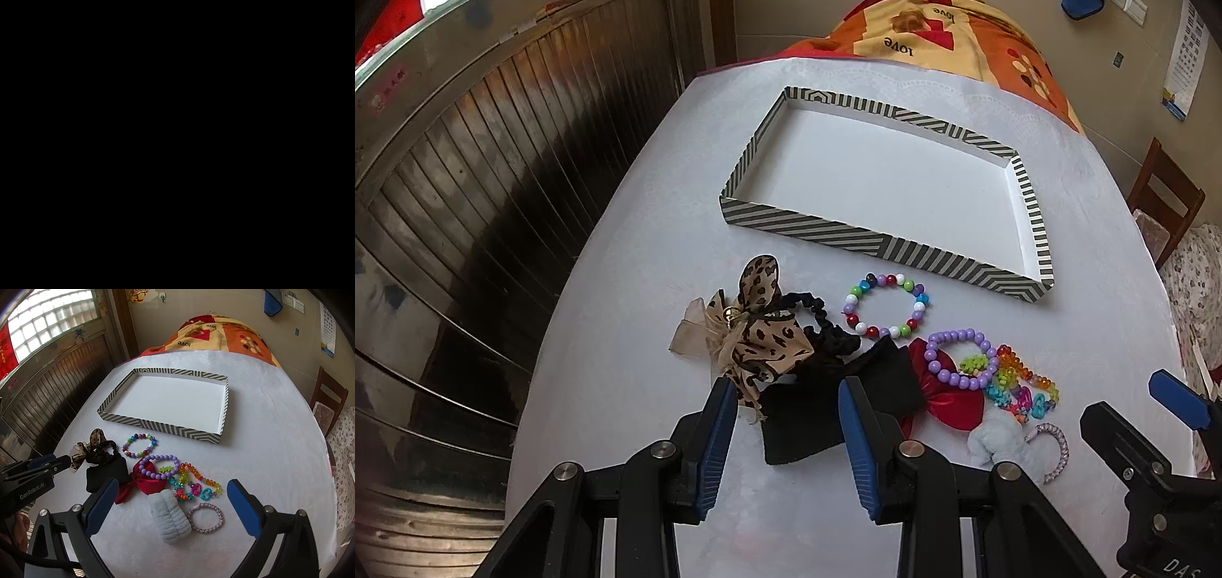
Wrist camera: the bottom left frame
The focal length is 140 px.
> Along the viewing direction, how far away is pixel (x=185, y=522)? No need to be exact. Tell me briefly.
Pixel (x=185, y=522) sits about 18 centimetres away.
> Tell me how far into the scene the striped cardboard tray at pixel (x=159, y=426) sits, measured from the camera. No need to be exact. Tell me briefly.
Approximately 29 centimetres.
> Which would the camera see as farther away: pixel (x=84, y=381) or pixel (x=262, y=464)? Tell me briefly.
That's pixel (x=84, y=381).
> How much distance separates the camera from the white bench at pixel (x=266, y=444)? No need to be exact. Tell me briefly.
Around 26 centimetres.
